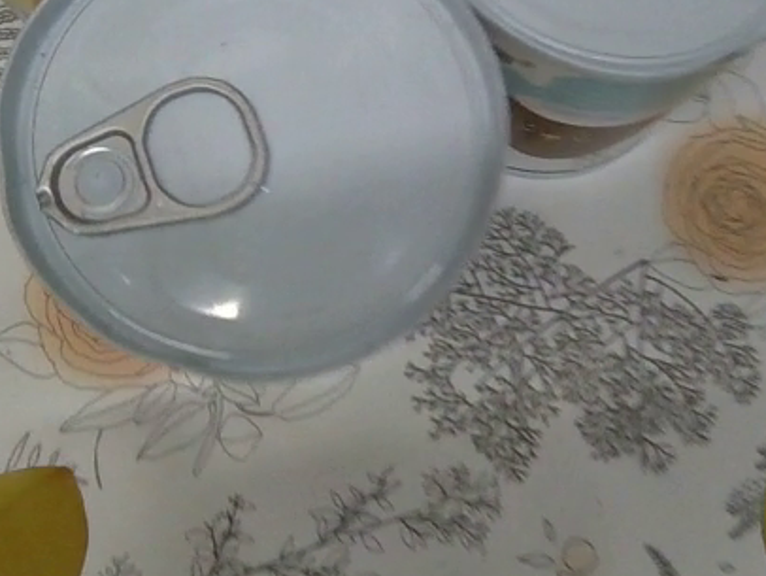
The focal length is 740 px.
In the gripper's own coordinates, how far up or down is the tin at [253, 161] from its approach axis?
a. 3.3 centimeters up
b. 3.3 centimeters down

a

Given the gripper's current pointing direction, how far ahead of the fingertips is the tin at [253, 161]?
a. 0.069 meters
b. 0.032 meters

b

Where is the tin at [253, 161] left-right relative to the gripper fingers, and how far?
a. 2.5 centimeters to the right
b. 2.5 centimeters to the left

b

